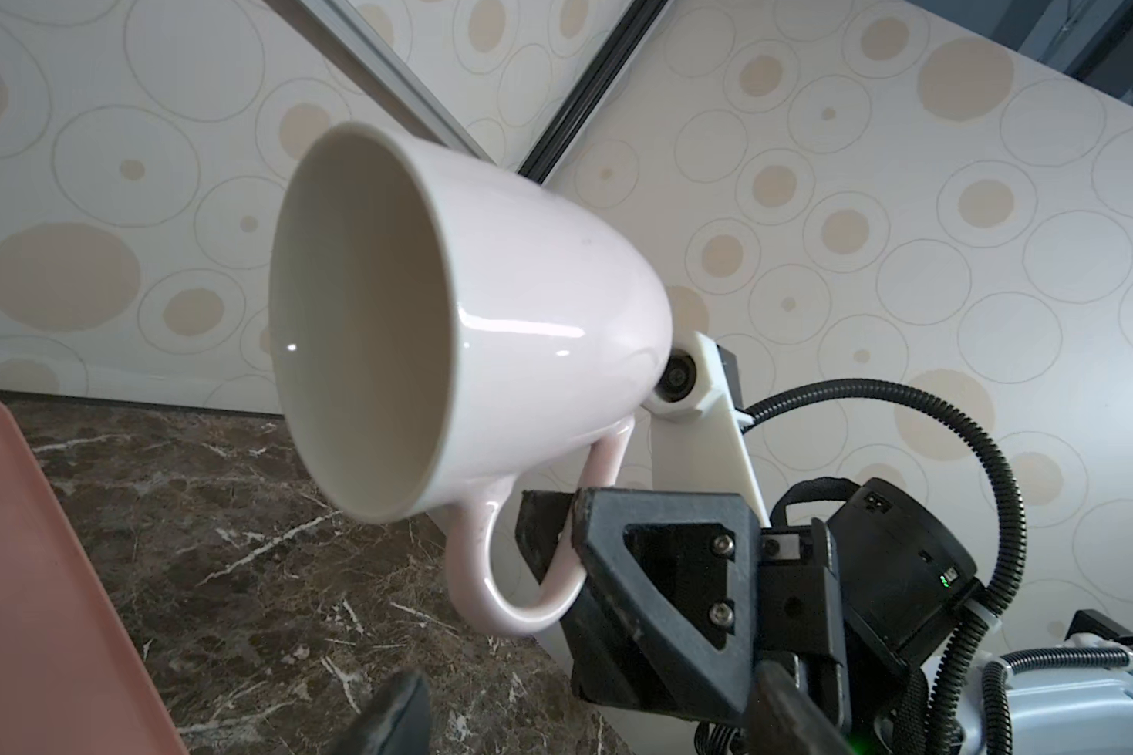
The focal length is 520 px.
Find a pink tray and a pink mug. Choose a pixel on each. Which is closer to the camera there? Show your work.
Pink tray: at (16, 749), depth ~ 27.4 cm
Pink mug: at (474, 318), depth ~ 9.4 cm
Compare the depths: 9.4 < 27.4
Answer: pink mug
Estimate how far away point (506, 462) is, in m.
0.115
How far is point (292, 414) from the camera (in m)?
0.129
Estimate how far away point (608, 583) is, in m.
0.138
